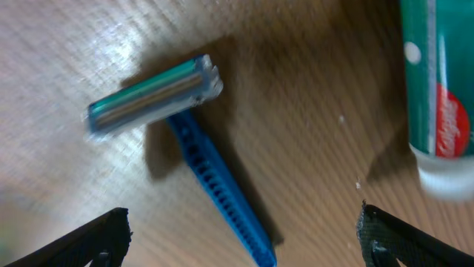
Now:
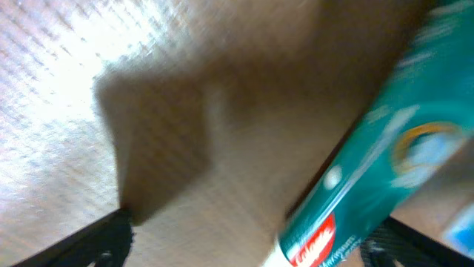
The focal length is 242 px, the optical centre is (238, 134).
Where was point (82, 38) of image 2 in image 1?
out of view
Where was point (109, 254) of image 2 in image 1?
on the gripper
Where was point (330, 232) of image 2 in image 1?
moved
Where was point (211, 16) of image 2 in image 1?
out of view
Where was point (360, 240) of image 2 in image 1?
on the gripper
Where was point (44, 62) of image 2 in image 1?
out of view
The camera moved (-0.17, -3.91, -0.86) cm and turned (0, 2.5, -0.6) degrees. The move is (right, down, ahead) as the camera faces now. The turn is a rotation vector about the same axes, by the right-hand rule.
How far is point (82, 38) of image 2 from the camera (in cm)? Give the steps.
Same point in image 1: out of view, so can't triangulate
Depth ≈ 6.0 cm
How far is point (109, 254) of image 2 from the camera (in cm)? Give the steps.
Same point in image 1: it moves with the camera, so can't triangulate
Depth ≈ 8.2 cm
